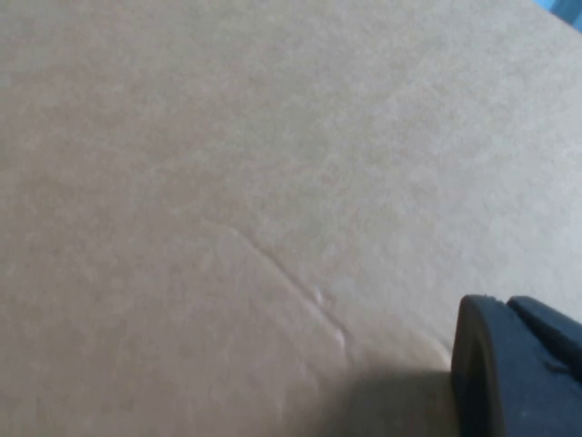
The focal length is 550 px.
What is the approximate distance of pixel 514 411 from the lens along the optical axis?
7.3cm

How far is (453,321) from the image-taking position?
0.12 metres

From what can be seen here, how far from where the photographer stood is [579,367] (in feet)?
0.28

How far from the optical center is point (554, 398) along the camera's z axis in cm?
7.7

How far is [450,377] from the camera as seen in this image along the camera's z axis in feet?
0.39

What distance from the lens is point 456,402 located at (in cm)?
11.3

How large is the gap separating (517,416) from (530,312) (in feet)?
0.11

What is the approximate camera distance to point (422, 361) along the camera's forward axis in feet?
0.38

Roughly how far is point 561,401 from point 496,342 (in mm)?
19

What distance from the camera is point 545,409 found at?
74 millimetres

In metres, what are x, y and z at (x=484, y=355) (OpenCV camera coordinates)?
(0.033, 0.021, 0.092)

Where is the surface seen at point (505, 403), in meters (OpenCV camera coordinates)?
(0.030, 0.024, 0.075)

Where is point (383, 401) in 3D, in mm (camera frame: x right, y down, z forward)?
(19, 35, 110)

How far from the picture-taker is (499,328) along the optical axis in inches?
3.98
